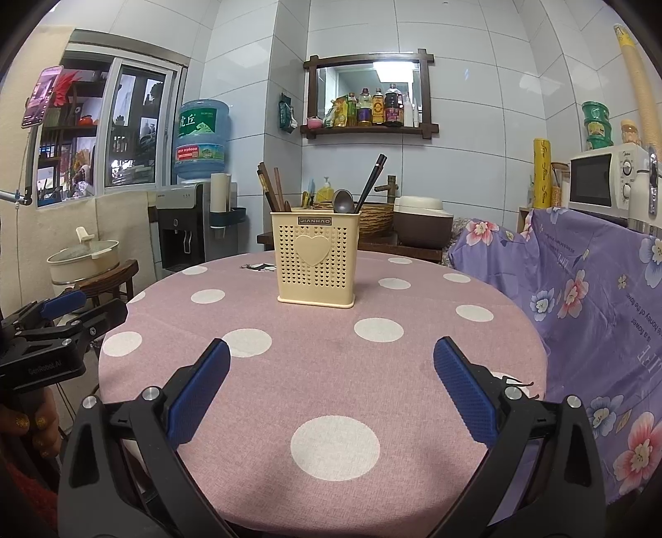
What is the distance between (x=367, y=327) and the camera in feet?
1.184

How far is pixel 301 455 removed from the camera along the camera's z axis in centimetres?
15.6

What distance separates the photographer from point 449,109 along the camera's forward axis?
42.55 inches

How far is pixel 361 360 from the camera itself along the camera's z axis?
0.931ft

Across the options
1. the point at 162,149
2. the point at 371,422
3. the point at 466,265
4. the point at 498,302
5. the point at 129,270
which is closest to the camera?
the point at 371,422

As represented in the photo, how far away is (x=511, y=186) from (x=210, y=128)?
1544 millimetres

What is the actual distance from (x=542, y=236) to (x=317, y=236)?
3.372 feet

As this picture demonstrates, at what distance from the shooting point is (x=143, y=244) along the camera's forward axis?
986 millimetres

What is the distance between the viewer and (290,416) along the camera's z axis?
0.198 m

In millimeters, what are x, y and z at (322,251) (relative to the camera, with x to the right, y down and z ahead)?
(-15, -24, 397)

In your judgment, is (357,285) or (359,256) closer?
(357,285)

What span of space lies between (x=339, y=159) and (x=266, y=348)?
128.5 centimetres

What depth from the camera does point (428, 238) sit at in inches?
34.28

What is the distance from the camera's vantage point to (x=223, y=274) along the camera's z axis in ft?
1.901

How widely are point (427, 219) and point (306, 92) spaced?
1128 mm

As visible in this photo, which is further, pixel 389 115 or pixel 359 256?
pixel 389 115

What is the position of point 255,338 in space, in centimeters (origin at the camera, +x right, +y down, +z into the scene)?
(-10.2, 9.6, 32.1)

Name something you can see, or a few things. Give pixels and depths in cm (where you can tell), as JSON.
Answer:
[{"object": "purple floral cloth", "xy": [600, 297]}, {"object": "microwave", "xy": [604, 186]}, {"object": "metal spoon", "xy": [343, 201], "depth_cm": 41.5}, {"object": "round table", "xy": [331, 380], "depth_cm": 24.9}, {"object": "beige perforated utensil holder", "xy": [315, 260], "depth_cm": 40.3}]
